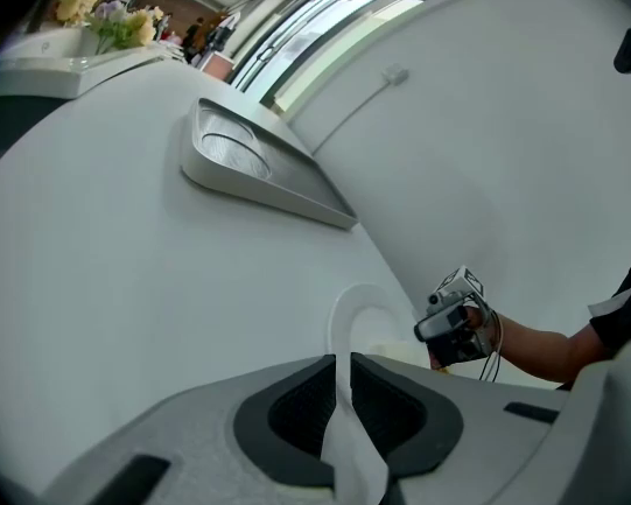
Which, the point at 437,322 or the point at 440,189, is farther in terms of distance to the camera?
the point at 440,189

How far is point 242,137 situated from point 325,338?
308 mm

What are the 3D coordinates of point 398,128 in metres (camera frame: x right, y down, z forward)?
(0.301, -0.483, 0.559)

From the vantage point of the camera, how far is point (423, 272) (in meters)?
0.526

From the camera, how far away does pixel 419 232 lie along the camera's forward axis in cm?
53.5

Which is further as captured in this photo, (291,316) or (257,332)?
(291,316)

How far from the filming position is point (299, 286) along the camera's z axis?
17.0 cm

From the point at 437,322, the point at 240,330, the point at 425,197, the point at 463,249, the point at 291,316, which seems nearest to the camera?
the point at 240,330

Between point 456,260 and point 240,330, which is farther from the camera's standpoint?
point 456,260

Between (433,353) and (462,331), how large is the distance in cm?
6.0

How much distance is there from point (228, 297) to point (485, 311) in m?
0.338

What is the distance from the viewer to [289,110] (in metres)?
0.841

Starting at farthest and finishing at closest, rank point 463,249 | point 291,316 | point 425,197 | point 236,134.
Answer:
1. point 425,197
2. point 463,249
3. point 236,134
4. point 291,316

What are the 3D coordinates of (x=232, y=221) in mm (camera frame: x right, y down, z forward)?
(-77, -30, 159)

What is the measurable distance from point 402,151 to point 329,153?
31.8 centimetres

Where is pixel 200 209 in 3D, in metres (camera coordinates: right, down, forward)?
(-0.100, -0.038, 0.140)

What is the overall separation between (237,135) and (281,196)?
0.144 meters

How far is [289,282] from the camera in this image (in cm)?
16.4

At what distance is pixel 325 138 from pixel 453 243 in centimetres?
69.1

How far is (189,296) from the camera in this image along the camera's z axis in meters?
0.097

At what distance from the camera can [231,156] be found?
0.196 meters

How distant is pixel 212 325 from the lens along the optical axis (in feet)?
0.316

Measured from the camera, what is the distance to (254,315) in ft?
0.395
